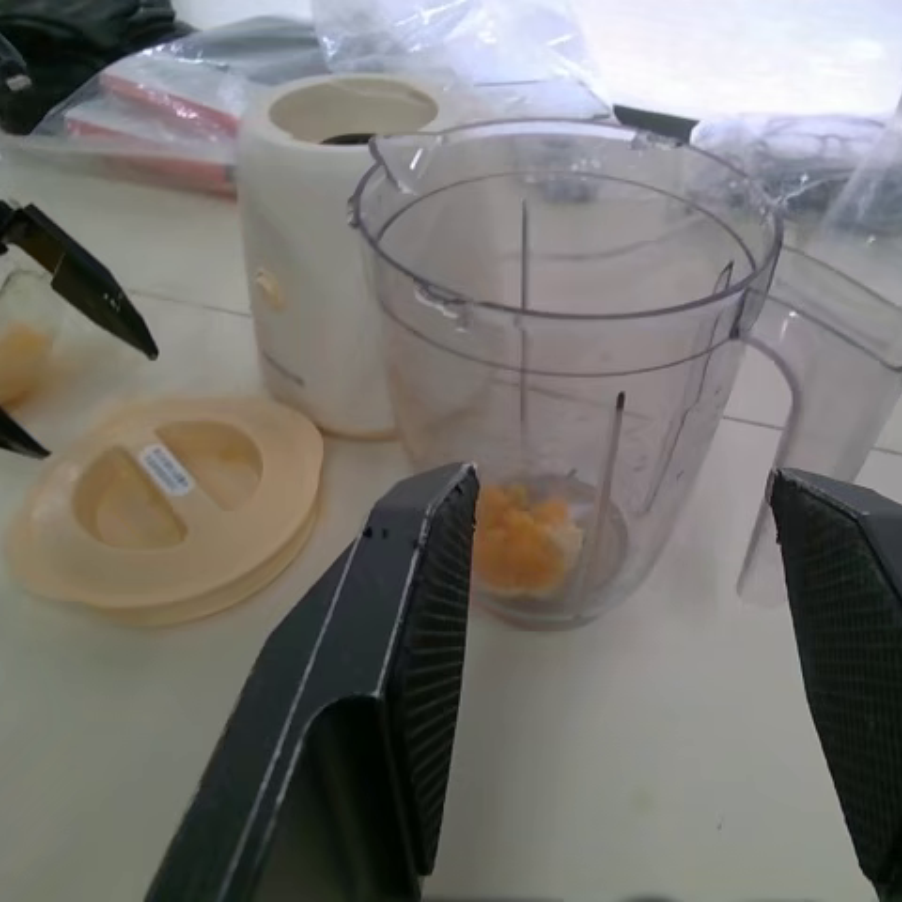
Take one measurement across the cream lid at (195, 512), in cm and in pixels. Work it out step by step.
True size: about 12.6 cm
Edge pixels: (17, 512), (312, 512)
Size in the image = 312 - 17 = 295 px
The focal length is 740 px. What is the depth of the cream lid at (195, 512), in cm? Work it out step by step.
Distance = focal length * true size / size in the image = 740 * 12.6 / 295 = 31.6 cm
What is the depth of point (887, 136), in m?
0.497
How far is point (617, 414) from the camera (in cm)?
21.6
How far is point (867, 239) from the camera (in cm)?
54.2
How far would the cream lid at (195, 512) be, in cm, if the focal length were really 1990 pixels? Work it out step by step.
Distance = focal length * true size / size in the image = 1990 * 12.6 / 295 = 85.0 cm
